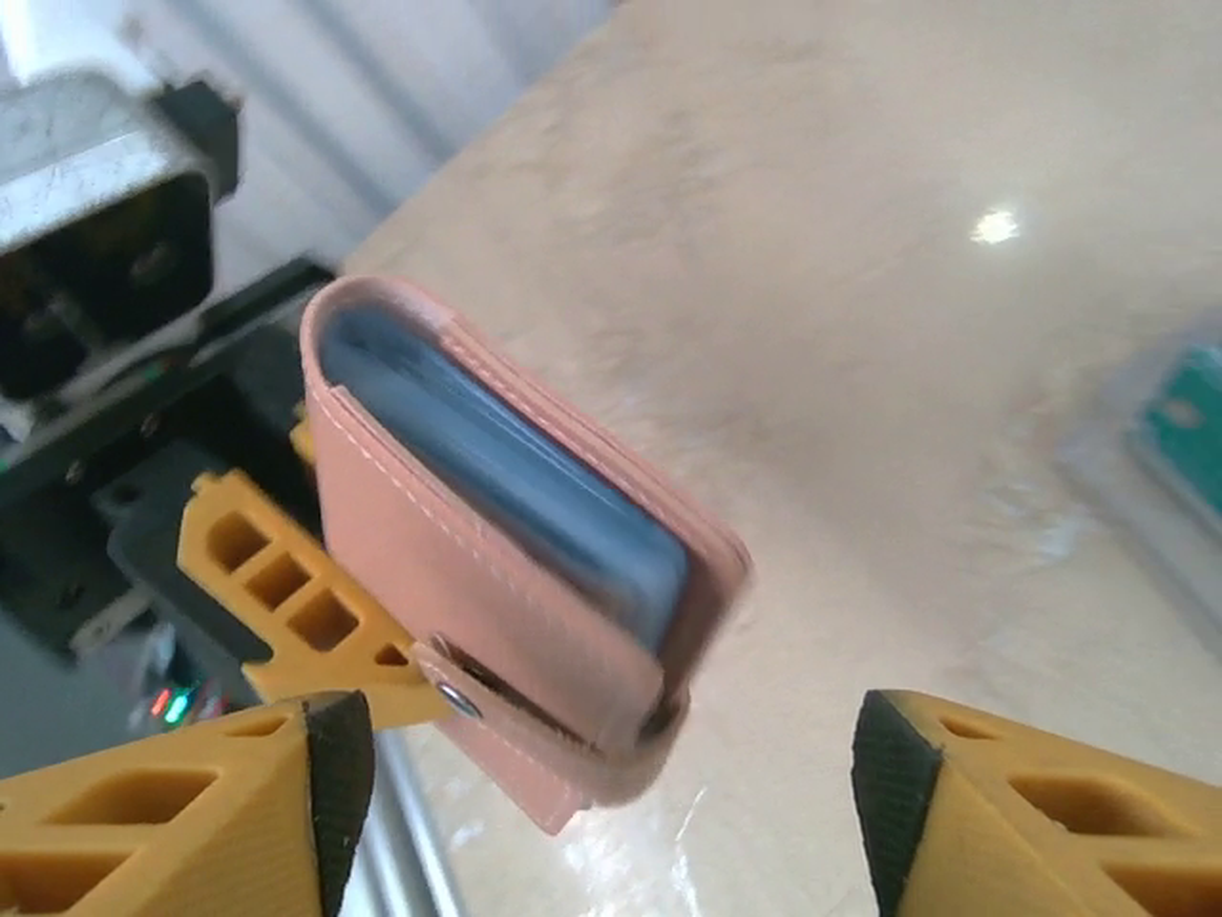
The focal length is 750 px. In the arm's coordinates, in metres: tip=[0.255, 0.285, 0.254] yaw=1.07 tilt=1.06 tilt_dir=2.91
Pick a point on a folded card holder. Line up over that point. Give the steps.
Folded card holder: at (497, 554)
Where the gripper would land: (618, 728)
Error right in the image ≈ -0.008 m
Error up in the image ≈ 0.019 m
Image right, in the arm's axes = (cos(yaw), sin(yaw)) = (cos(1.07), sin(1.07)) = (0.480, 0.877)
Image up, in the arm's axes = (-sin(yaw), cos(yaw)) = (-0.877, 0.480)
Move = error right * image right + error up * image up = -0.008 * (0.480, 0.877) + 0.019 * (-0.877, 0.480) = (-0.021, 0.002) m
New position = tip + move = (0.255, 0.285) + (-0.021, 0.002) = (0.234, 0.287) m
Length of the move = sqrt((-0.021)^2 + 0.002^2) = 0.021 m
Lined up already (within 0.02 m)? 0.021 >= 0.02, so no
